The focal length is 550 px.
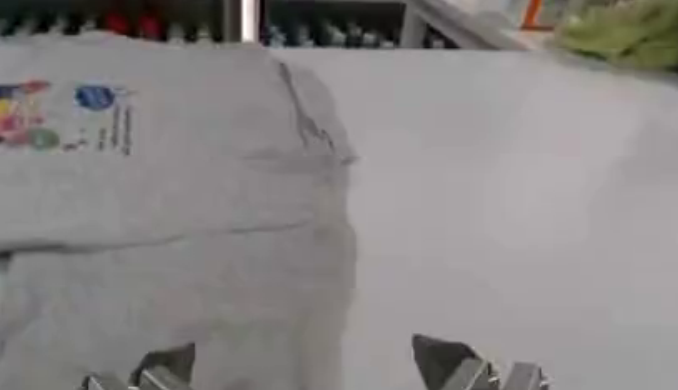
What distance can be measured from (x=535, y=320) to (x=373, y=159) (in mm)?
193

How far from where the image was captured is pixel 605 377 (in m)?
0.280

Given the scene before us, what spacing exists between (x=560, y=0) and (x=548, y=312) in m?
0.716

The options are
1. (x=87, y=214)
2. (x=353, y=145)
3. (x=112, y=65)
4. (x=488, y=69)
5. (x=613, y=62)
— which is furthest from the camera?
(x=613, y=62)

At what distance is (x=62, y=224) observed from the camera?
327mm

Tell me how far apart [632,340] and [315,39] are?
1335 mm

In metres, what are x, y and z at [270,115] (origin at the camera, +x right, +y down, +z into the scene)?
(-0.063, -0.071, 0.505)

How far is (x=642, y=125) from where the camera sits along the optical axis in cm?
59.1

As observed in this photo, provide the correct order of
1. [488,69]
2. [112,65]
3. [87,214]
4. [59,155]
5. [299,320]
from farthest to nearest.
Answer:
[488,69] → [112,65] → [59,155] → [87,214] → [299,320]

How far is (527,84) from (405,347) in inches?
18.68

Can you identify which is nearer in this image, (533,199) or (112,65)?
(533,199)

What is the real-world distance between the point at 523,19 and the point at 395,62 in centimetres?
34.1

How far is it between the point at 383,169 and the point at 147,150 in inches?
7.29

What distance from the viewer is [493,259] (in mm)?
356

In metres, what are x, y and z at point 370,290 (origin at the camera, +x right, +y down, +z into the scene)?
(0.017, 0.055, 0.314)

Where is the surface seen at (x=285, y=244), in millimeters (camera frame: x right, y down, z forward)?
(-34, 31, 340)

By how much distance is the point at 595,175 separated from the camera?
478 mm

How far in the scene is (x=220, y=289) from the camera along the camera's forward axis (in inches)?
11.62

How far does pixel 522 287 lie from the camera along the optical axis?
33.3 cm

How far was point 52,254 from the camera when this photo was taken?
0.995 ft

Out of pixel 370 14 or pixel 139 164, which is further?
pixel 370 14

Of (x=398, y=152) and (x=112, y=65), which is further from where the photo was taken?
(x=112, y=65)

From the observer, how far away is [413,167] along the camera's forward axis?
1.481 feet
